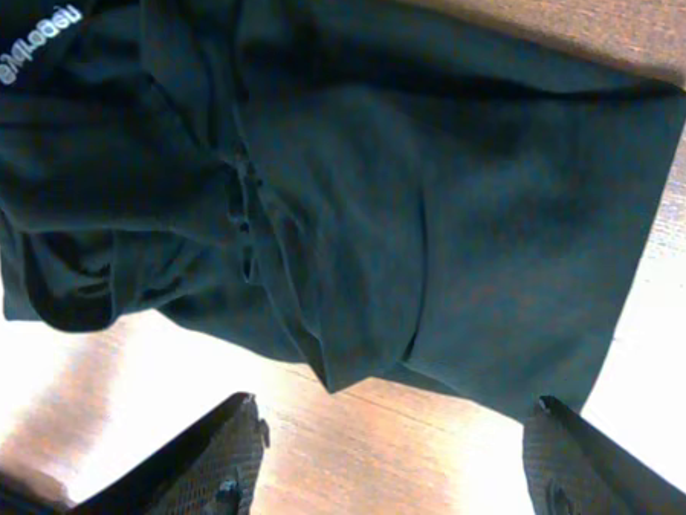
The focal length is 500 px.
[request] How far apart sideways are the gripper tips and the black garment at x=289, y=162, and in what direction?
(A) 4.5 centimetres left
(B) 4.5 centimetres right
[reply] A
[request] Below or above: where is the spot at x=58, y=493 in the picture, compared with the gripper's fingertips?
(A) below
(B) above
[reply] A
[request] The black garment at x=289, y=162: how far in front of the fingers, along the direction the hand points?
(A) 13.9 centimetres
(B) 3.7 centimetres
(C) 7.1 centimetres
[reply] A
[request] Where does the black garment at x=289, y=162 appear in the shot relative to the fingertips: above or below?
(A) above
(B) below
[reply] A
